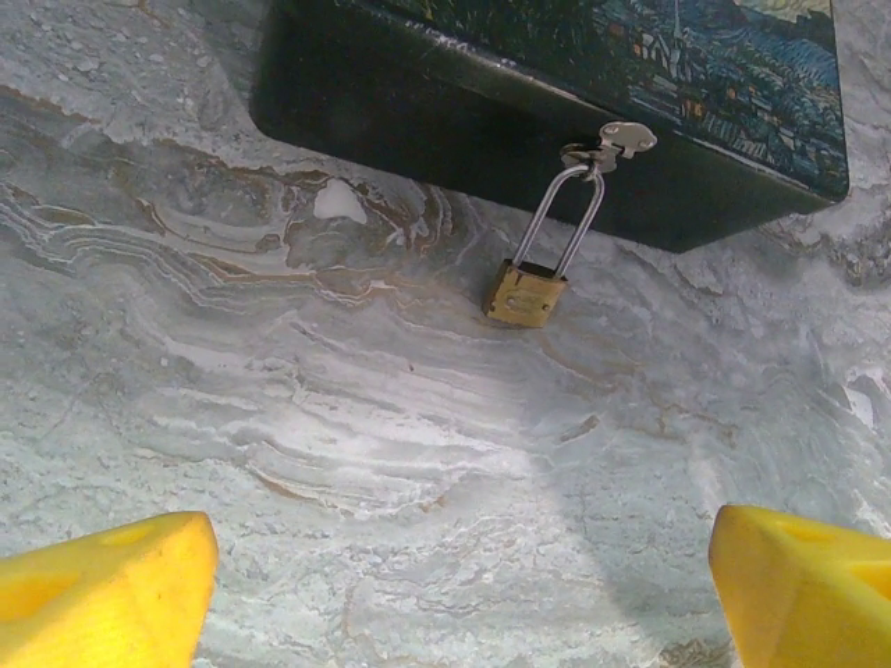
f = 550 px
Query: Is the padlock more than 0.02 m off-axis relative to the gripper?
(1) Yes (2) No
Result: (1)
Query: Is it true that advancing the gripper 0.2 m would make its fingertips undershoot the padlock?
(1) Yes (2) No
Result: (2)
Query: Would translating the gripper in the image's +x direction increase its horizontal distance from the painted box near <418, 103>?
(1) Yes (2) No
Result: (1)
